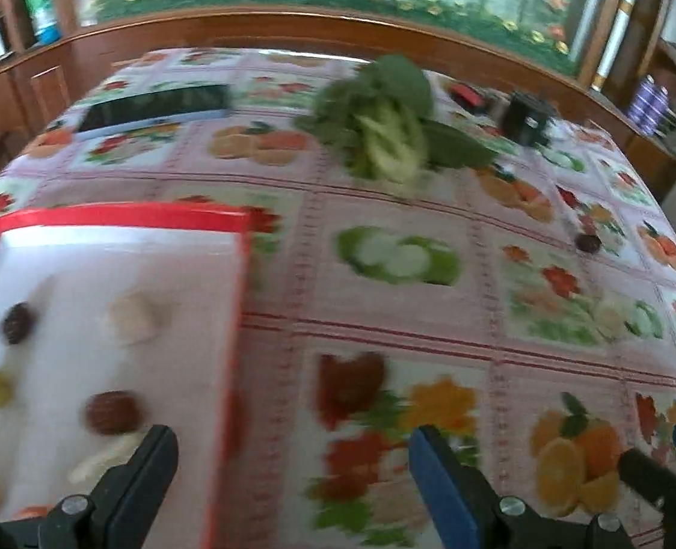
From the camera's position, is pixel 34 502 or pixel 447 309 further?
pixel 447 309

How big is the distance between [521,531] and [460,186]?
0.29 metres

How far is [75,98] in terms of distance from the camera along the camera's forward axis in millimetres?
995

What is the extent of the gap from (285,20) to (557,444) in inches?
46.19

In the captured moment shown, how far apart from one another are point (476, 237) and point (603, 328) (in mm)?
127

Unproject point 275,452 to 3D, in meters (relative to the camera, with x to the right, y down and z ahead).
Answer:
(-0.027, 0.080, 0.151)

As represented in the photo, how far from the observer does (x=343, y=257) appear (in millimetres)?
232

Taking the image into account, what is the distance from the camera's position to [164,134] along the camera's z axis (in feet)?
1.02

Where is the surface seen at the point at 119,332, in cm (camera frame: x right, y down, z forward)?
(-10.8, 2.6, 15.9)

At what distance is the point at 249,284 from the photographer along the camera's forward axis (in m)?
0.21

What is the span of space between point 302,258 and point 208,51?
1.453 ft

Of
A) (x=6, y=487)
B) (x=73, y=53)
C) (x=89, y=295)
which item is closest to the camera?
(x=6, y=487)

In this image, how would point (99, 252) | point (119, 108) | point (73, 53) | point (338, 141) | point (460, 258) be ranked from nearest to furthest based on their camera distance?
point (99, 252) → point (460, 258) → point (338, 141) → point (119, 108) → point (73, 53)

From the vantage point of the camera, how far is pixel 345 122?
296 mm

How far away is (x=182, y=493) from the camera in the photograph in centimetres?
12.9

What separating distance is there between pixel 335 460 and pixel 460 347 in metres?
0.10

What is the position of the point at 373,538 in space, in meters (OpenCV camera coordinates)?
(0.019, 0.114, 0.132)

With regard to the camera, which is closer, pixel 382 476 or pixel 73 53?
pixel 382 476

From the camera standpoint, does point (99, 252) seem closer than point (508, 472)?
No

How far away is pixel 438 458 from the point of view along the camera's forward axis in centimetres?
8.9

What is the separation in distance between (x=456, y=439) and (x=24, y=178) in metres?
0.40

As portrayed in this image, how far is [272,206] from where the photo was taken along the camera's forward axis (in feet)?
0.84

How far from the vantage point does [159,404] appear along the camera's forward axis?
15.3cm
